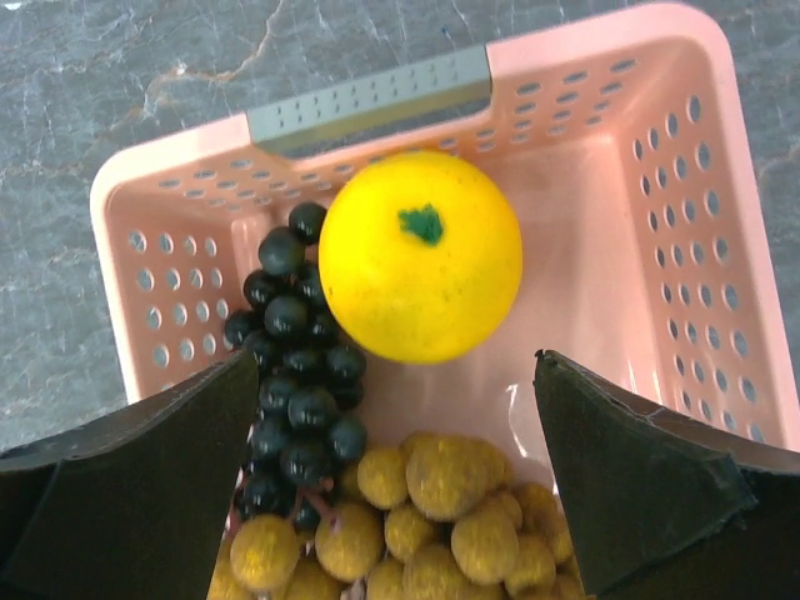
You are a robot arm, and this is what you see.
### how far is the lemon away from the gripper tips
(in centimeters)
4 centimeters

